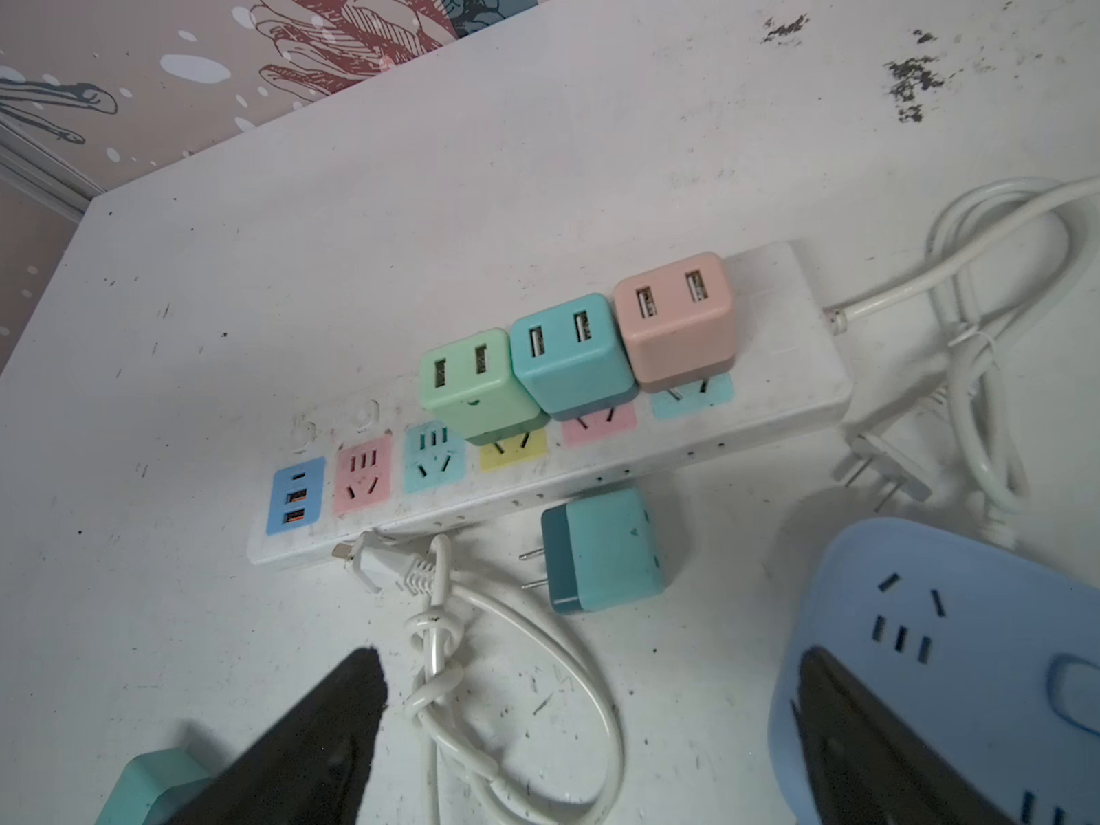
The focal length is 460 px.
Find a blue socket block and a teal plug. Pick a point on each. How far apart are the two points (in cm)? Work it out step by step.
Blue socket block: pixel (566, 345), depth ≈ 17.0 cm
Teal plug: pixel (602, 562), depth ≈ 18.6 cm
Gap in the image plane ≈ 8.1 cm
Depth gap = 18.6 − 17.0 = 1.6 cm
Straight-line distance = √(gap in the image plane² + depth gap²) = √(8.1² + 1.6²) = 8.3 cm
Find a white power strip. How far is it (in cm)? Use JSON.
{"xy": [433, 482], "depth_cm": 22.1}
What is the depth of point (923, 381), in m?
0.198
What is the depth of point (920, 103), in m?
0.249
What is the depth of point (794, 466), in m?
0.202
